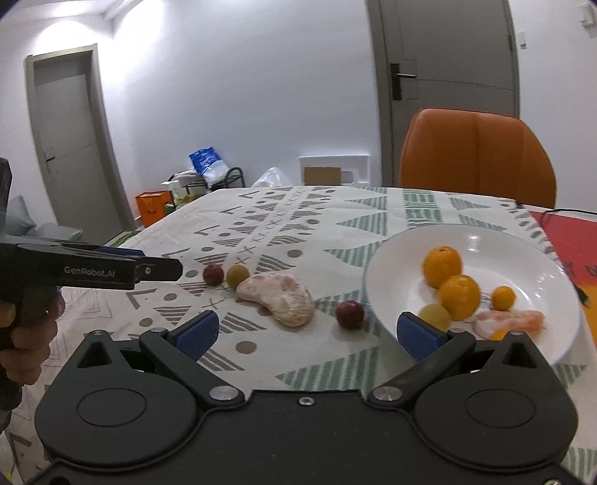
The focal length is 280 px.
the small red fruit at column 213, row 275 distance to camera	30.6 centimetres
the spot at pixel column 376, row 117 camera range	152.8 centimetres
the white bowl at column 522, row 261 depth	23.1 centimetres
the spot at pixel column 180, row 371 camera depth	6.2 centimetres
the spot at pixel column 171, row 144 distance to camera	210.0 centimetres
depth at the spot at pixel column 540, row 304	18.9 centimetres
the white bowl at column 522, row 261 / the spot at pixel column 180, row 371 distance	31.3 centimetres
